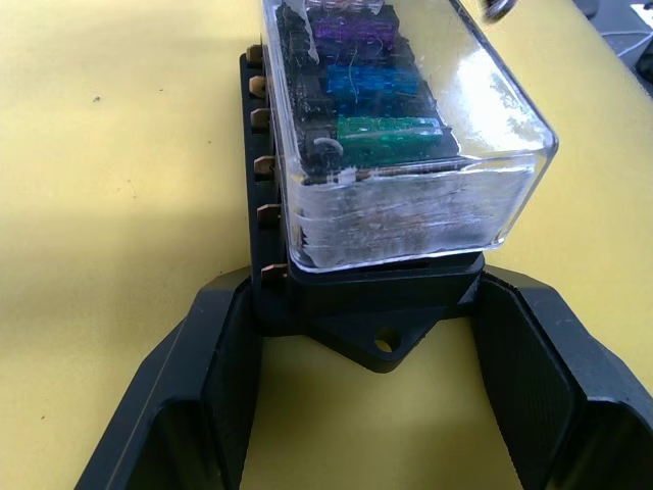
Estimate the actual length of the green fuse. Answer in inches.
0.7 inches

At what distance from the camera does the green fuse appear?
(A) 4.1 inches
(B) 6.4 inches
(C) 2.7 inches
(C) 2.7 inches

